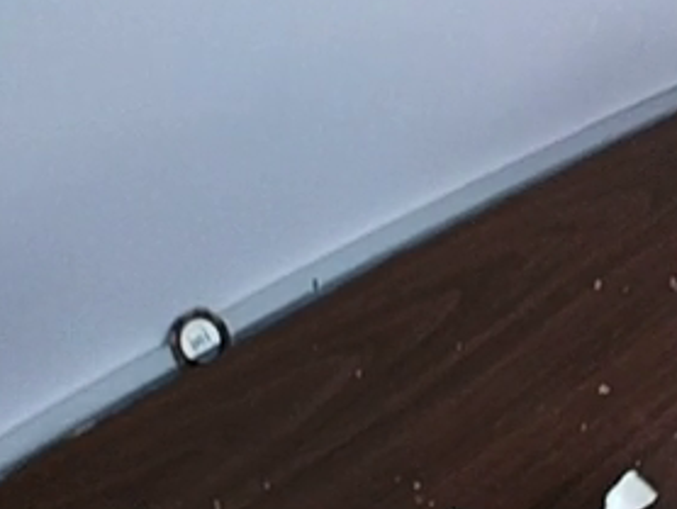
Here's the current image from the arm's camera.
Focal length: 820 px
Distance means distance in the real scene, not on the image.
range pixel (505,242) to pixel (213,144) - 226 mm
Euclidean distance pixel (288,137) to pixel (183,203) - 72 mm
lens-to-pixel (505,242) distance - 568 mm
depth to pixel (305,217) - 543 mm
3D dist pixel (305,217) to pixel (283,147) - 70 mm
camera-to-pixel (288,137) distance - 483 mm
shallower of pixel (449,232) and pixel (213,144) - pixel (213,144)
